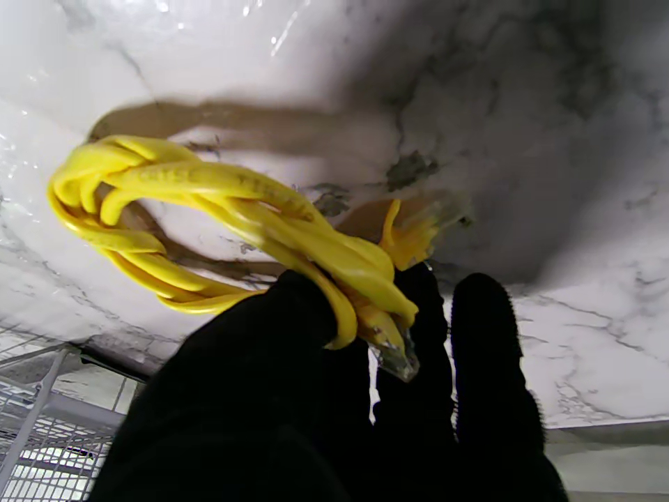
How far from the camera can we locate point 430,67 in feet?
0.256

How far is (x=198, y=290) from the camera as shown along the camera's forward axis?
130mm

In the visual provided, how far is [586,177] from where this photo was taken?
9.8cm

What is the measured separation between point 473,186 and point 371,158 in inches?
1.12

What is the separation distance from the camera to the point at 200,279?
13.0 cm

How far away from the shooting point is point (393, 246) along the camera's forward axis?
0.367 feet

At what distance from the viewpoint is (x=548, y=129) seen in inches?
3.44

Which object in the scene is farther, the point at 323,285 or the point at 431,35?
the point at 323,285

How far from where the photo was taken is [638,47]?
0.073 metres

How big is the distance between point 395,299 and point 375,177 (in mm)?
32

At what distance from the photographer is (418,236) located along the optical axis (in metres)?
0.112

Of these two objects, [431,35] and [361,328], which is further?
[361,328]

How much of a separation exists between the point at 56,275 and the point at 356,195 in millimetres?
126

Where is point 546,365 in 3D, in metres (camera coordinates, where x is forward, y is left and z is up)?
(0.192, -0.107, -0.058)

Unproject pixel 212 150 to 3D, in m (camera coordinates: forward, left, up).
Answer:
(0.096, 0.031, 0.025)

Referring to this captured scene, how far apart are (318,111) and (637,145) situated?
0.243 ft

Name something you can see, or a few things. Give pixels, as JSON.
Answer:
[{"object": "yellow cable", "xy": [222, 231]}]

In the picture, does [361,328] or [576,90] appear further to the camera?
[361,328]
